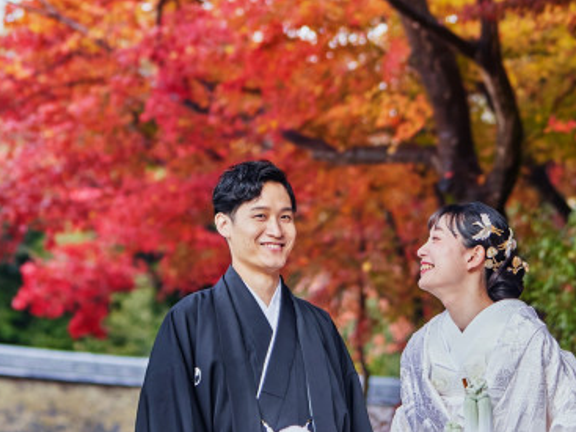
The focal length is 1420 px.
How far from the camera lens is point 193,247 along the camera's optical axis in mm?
11885

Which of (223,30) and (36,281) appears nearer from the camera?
(223,30)

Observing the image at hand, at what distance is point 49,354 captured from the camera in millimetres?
22821

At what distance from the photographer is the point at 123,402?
22.9 m

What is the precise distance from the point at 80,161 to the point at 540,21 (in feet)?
12.4

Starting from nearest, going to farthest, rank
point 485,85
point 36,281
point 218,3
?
point 485,85 < point 218,3 < point 36,281

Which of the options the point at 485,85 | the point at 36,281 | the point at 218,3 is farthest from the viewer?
the point at 36,281

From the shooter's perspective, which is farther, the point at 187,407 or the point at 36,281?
the point at 36,281

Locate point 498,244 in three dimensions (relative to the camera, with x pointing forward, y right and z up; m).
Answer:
(4.01, 0.59, -0.08)

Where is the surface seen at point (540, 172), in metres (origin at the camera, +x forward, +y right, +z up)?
(11.74, 2.06, 0.36)

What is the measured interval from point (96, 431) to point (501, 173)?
14.6 m

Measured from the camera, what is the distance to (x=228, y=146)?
35.5 feet

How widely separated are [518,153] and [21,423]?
47.7 feet

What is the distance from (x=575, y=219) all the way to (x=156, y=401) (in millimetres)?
5653

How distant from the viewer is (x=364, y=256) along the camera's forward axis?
11598mm

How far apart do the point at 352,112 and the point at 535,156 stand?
2084 mm

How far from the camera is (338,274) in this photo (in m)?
12.0

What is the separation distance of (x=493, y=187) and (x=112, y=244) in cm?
491

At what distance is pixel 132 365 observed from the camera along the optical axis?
76.3ft

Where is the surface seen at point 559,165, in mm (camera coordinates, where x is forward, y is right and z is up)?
(13911, 2618, 483)

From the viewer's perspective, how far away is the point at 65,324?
98.0 ft

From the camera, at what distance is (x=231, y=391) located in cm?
366
